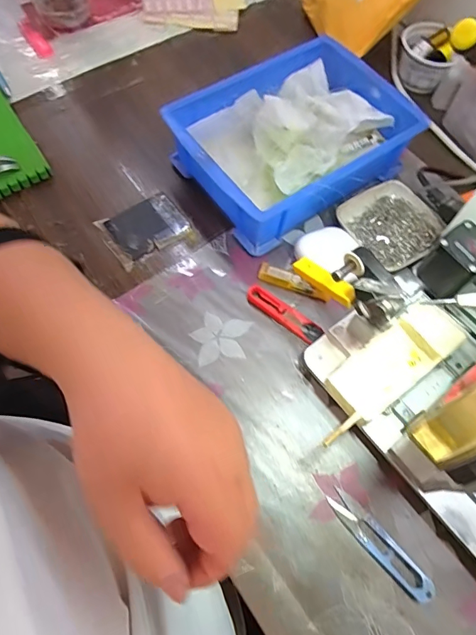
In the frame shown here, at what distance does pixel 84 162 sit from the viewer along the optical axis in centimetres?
53.6

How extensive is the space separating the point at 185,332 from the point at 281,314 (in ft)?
0.321

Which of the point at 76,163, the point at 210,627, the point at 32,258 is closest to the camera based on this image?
the point at 32,258

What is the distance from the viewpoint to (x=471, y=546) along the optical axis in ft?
1.147

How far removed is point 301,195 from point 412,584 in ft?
1.143

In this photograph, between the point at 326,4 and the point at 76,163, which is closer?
the point at 76,163

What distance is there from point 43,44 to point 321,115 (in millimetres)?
429

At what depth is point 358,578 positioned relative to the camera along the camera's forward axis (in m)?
0.352

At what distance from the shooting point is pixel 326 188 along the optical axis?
1.460 ft

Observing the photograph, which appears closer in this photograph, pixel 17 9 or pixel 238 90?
pixel 238 90

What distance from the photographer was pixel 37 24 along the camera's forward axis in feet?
2.169

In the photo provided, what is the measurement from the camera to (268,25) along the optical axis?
2.204 feet

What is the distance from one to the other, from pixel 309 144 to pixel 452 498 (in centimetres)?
37.9

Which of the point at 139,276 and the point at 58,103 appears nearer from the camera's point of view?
the point at 139,276

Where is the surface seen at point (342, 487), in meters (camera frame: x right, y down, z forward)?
(0.091, 0.148, 0.383)

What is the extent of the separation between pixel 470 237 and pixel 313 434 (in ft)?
0.713

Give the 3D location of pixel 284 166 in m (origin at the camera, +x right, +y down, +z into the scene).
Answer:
(0.050, -0.163, 0.476)

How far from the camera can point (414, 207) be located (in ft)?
1.627

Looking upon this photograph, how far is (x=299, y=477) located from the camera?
385mm

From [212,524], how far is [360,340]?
0.243 metres

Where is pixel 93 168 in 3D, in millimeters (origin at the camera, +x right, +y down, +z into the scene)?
(-177, -183, 538)

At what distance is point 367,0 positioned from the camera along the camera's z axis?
22.61 inches

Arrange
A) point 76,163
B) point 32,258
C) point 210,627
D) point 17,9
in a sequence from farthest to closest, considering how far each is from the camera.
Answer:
1. point 17,9
2. point 76,163
3. point 210,627
4. point 32,258
